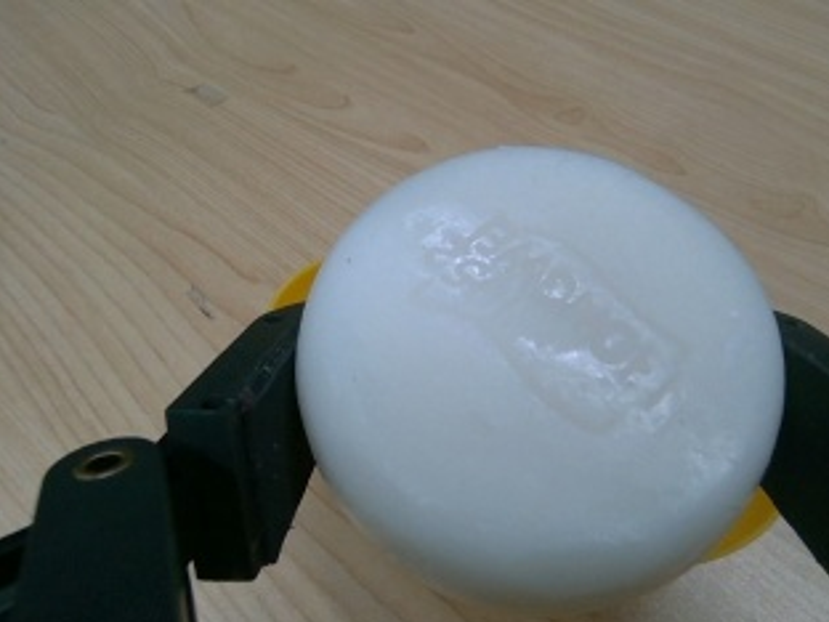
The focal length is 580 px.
How wide is the soap from the gripper's point of view? I need it in millimetres. Reply in plain English.
=> The true width of the soap is 61 millimetres.
Tell me the distance from the camera to the soap. I need it in millimetres. Reply in plain English.
=> The soap is at a depth of 70 millimetres.
